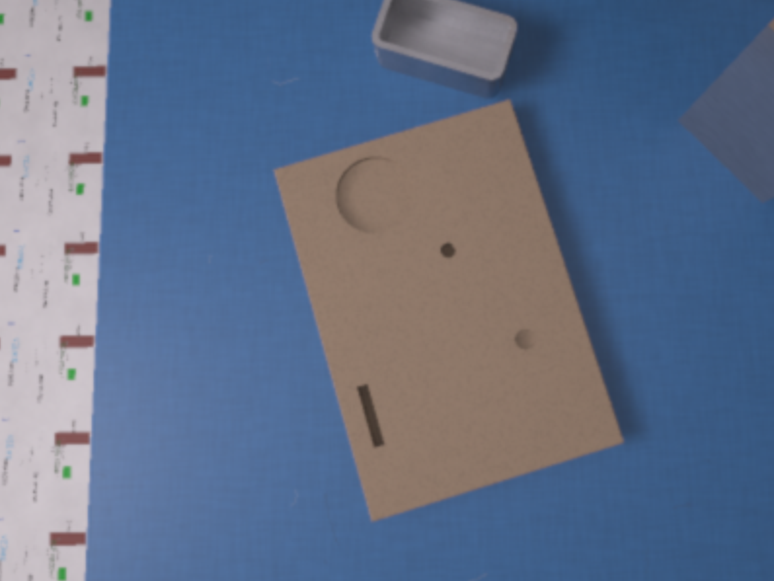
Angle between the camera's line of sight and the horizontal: 82°
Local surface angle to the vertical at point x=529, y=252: 90°
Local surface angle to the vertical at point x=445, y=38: 89°
